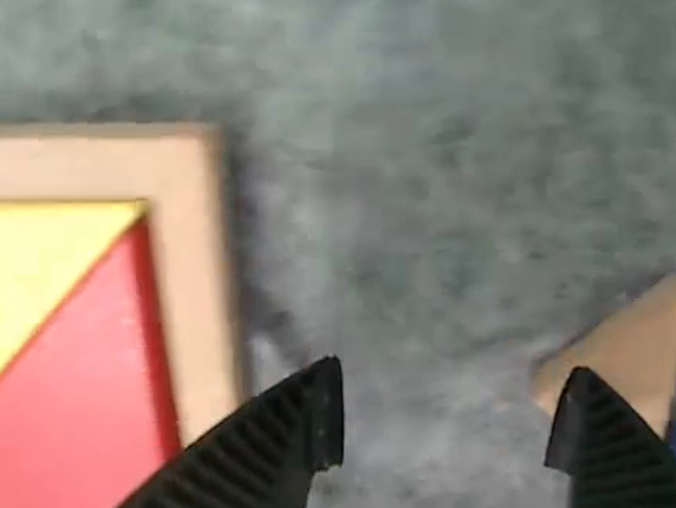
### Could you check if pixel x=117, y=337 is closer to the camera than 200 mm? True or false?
true

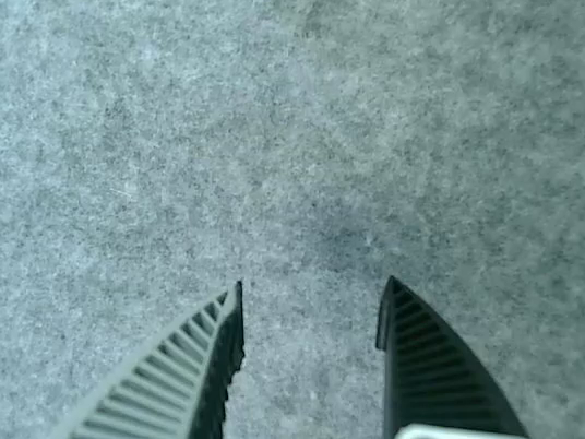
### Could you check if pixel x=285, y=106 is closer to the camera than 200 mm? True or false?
true

